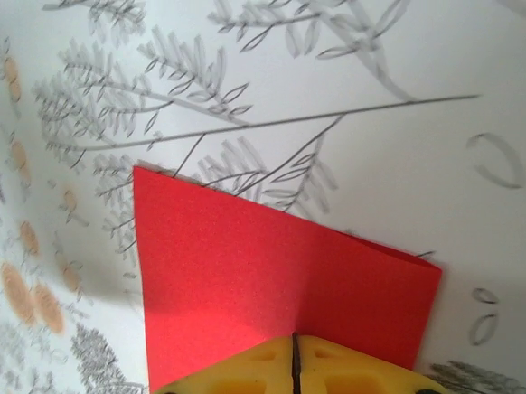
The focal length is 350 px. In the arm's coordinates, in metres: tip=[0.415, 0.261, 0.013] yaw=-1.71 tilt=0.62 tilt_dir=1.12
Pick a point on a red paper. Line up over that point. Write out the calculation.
Red paper: pixel (239, 273)
Where the gripper would land: (298, 349)
Error right in the image: about -0.018 m
Error up in the image: about 0.019 m
Image right, in the arm's axes = (cos(yaw), sin(yaw)) = (cos(-1.71), sin(-1.71)) = (-0.139, -0.990)
Image up, in the arm's axes = (-sin(yaw), cos(yaw)) = (0.990, -0.139)
Move = error right * image right + error up * image up = -0.018 * (-0.139, -0.990) + 0.019 * (0.990, -0.139) = (0.021, 0.015) m
Goal = tip + move = (0.415, 0.261) + (0.021, 0.015) = (0.436, 0.276) m
Length of the move = sqrt(0.021^2 + 0.015^2) = 0.026 m
Lined up before the move (within 0.02 m)? 0.026 >= 0.02, so no
